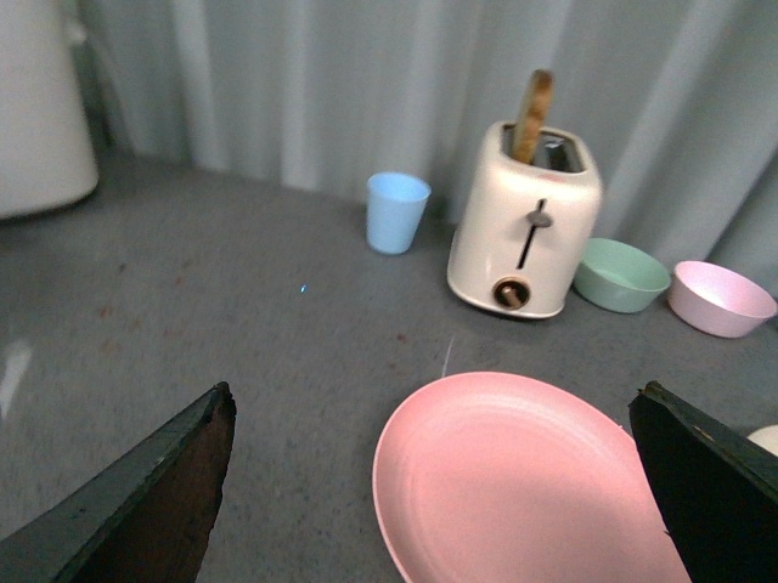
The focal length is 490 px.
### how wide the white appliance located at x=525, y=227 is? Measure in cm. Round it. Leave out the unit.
13

